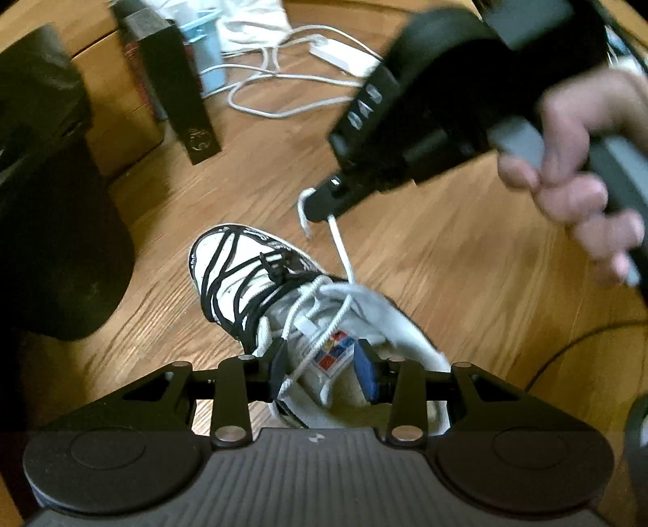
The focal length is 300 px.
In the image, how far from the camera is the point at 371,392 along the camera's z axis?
0.092 meters

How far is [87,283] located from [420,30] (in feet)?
1.089

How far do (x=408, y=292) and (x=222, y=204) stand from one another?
0.249m

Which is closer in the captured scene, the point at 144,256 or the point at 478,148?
the point at 478,148

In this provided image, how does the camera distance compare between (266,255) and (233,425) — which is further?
(266,255)

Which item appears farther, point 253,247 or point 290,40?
point 290,40

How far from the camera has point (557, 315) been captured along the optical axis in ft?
0.866

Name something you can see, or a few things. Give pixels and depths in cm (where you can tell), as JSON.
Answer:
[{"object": "white lace", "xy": [342, 251]}, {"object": "shoe", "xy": [259, 283], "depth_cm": 21.6}, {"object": "wooden floor", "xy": [445, 251], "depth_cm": 31.3}]

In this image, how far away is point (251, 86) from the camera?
53.0cm

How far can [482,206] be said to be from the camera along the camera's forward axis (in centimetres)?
34.3

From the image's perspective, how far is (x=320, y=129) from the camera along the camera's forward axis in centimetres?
43.3

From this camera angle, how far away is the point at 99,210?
0.249 metres

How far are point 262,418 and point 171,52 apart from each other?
0.411 meters

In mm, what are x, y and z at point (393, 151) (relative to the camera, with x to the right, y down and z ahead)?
(31, -51, 120)

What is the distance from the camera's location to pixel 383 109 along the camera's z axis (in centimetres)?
9.1

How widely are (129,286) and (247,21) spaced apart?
2.342ft

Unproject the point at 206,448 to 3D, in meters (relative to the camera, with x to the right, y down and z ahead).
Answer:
(-0.024, 0.038, 0.053)

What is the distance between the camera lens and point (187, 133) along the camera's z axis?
36.3 centimetres
